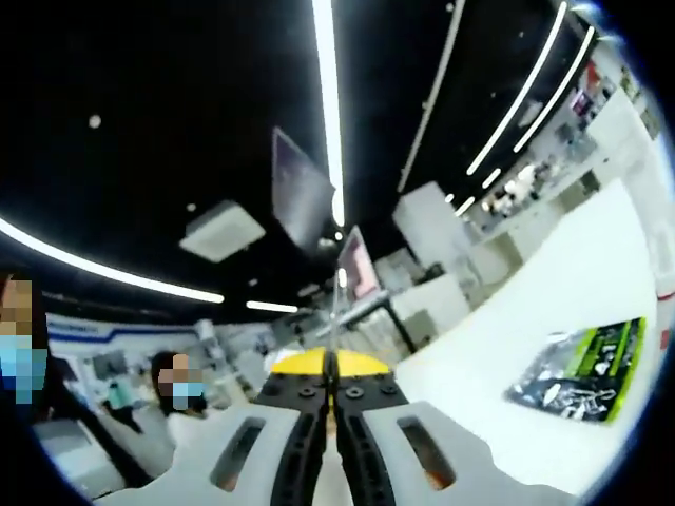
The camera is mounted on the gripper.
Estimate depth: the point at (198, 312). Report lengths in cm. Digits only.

457.2

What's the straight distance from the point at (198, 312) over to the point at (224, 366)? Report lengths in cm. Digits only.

147.1

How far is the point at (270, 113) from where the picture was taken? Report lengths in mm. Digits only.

1825

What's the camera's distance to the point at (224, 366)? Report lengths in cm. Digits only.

399.7

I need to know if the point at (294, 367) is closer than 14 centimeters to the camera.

Yes

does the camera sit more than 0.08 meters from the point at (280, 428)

No

